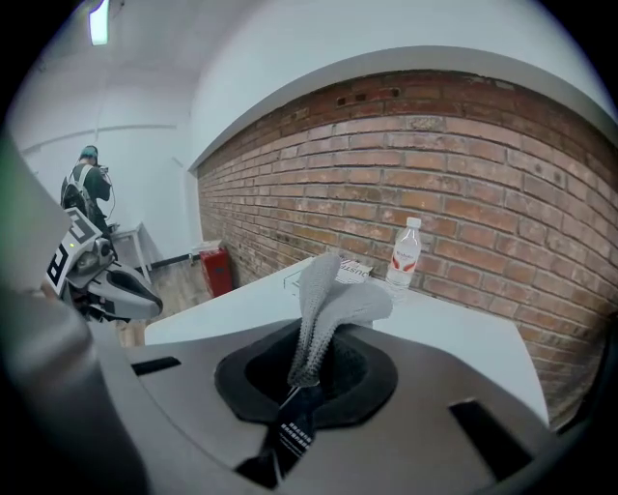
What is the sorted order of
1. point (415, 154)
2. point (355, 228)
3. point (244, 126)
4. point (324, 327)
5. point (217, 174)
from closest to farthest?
point (324, 327) < point (415, 154) < point (355, 228) < point (244, 126) < point (217, 174)

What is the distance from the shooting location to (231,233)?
1203mm

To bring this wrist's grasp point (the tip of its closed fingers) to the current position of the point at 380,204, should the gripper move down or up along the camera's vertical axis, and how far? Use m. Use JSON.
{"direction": "up", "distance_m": 0.184}

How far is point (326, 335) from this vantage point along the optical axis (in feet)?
0.245

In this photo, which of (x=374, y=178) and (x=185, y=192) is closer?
(x=374, y=178)

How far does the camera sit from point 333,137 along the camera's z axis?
46.3 centimetres

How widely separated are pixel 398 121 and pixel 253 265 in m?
1.126

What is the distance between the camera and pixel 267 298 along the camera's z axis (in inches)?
14.20

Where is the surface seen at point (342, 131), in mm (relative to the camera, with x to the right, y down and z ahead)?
(114, -412, 436)

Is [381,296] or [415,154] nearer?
[381,296]

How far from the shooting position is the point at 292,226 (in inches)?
27.21

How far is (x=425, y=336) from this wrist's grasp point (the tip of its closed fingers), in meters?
0.328

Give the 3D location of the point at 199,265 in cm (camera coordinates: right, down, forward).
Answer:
(-172.6, 29.9, 193.5)

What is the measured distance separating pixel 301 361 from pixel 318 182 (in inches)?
22.60

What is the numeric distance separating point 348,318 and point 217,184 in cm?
162.9

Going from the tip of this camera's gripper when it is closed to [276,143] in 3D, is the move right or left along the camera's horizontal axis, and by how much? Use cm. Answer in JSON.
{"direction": "left", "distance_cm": 16.6}

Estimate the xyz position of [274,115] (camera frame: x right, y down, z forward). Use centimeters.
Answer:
(-19.0, -69.3, 60.9)

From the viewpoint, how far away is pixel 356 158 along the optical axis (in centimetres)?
43.4

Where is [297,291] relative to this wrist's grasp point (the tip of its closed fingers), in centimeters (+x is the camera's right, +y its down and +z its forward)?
(-2.6, 6.4, 25.9)

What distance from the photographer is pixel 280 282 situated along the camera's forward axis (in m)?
0.433

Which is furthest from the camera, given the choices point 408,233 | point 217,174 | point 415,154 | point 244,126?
point 217,174

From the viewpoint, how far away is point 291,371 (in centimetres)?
7.6

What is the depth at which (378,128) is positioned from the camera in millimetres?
364

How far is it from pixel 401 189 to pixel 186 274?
97.20 inches

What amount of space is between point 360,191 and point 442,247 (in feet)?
1.006

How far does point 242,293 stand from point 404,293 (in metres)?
0.425

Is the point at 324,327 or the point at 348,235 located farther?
the point at 348,235
